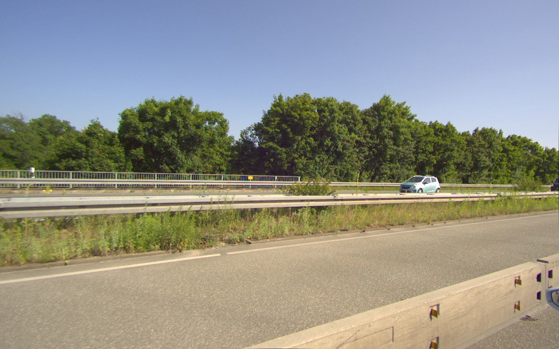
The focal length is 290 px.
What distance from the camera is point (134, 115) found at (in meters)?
21.6

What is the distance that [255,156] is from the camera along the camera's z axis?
1222 inches

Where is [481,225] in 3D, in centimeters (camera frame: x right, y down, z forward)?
(671, 158, 962)

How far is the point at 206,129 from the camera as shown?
26376 millimetres

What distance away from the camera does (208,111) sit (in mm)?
27039

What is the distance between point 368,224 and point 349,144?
23109 millimetres

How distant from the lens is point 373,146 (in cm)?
3463

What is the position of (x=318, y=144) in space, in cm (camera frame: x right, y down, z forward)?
(446, -381, 3503)

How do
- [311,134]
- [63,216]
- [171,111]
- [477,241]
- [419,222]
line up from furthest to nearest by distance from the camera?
[311,134]
[171,111]
[419,222]
[477,241]
[63,216]

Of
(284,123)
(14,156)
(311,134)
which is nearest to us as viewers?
(284,123)

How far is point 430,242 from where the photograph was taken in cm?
699

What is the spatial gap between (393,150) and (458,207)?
78.7 ft

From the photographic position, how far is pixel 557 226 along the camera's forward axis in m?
9.66

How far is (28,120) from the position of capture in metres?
61.3

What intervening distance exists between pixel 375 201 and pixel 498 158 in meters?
54.2

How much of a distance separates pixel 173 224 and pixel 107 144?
19581 millimetres

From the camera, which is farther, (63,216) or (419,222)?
(419,222)

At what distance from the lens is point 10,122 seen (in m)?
56.1

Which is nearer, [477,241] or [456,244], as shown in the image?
[456,244]

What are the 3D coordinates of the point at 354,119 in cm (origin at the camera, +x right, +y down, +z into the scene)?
(813, -611, 3207)

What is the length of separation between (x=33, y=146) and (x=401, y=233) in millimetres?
73665

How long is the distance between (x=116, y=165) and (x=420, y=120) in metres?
38.1

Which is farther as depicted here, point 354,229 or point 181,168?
point 181,168
